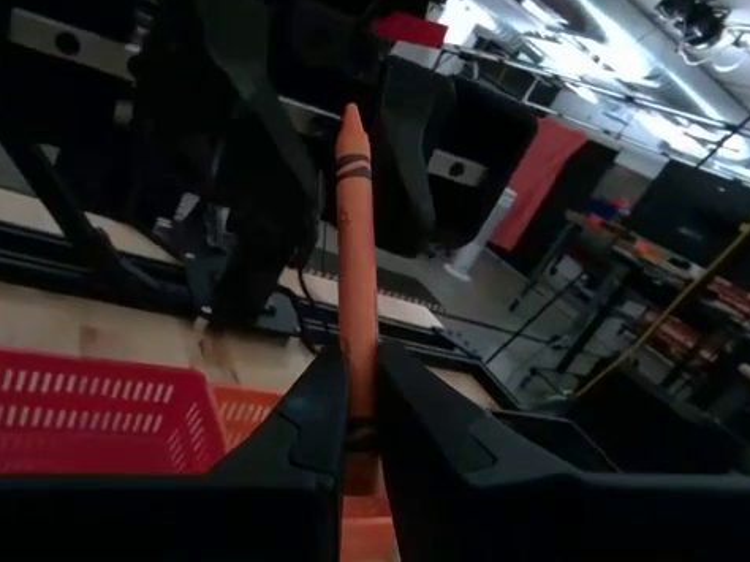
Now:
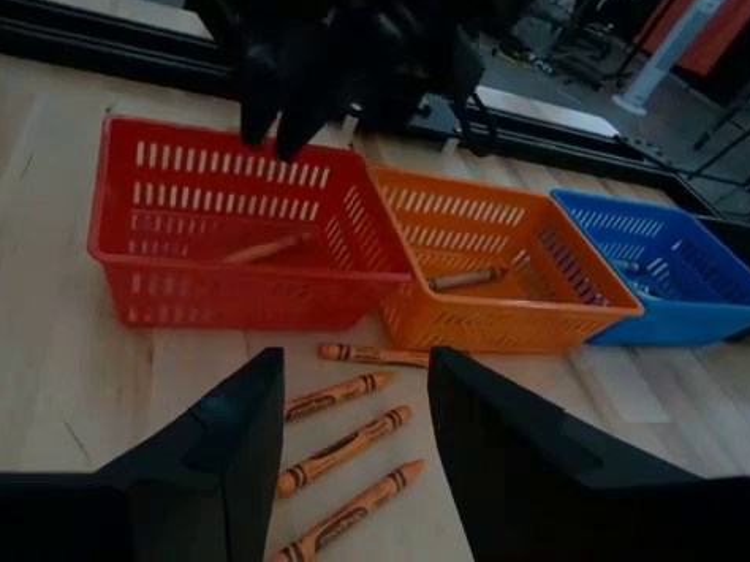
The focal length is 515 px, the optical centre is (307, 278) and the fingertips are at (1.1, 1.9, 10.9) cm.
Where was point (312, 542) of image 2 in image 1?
out of view
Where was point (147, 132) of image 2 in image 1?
out of view
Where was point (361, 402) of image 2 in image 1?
out of view
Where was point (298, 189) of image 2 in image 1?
[142, 404]
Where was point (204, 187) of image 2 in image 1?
[45, 406]
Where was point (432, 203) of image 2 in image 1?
[265, 413]
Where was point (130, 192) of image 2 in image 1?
out of view
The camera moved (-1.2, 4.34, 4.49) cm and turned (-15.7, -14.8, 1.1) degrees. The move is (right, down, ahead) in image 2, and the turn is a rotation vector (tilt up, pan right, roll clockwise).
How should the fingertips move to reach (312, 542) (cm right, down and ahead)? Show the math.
In image 1: out of view, so can't triangulate
Depth ≈ 20.3 cm
Right of the camera = (x − centre x) × depth / focal length = (312 − 307) × 20.3 / 515 = 0.2 cm
Down from the camera = (y − centre y) × depth / focal length = (542 − 278) × 20.3 / 515 = 10.4 cm
Offset = (right, down, depth) − fingertips = (0.2, 10.4, 20.3) − (1.1, 1.9, 10.9) = (-0.9, 8.5, 9.4) cm
Between the fingers? no
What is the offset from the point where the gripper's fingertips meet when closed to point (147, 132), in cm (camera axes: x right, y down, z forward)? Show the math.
In image 1: out of view, so can't triangulate
Depth ≈ 28.5 cm
Right of the camera = (x − centre x) × depth / focal length = (147 − 307) × 28.5 / 515 = -8.9 cm
Down from the camera = (y − centre y) × depth / focal length = (132 − 278) × 28.5 / 515 = -8.1 cm
Offset = (right, down, depth) − fingertips = (-8.9, -8.1, 28.5) − (1.1, 1.9, 10.9) = (-10.0, -10.0, 17.6) cm
Between the fingers? no
